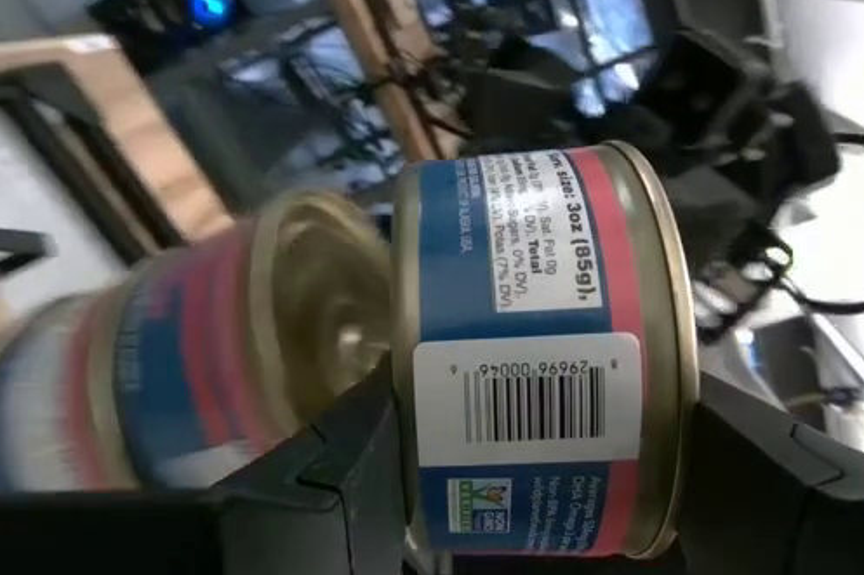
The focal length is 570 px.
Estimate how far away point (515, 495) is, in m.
0.087
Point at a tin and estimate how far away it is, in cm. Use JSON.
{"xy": [544, 339], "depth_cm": 8.2}
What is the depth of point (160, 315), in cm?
11.7
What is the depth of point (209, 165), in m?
1.765
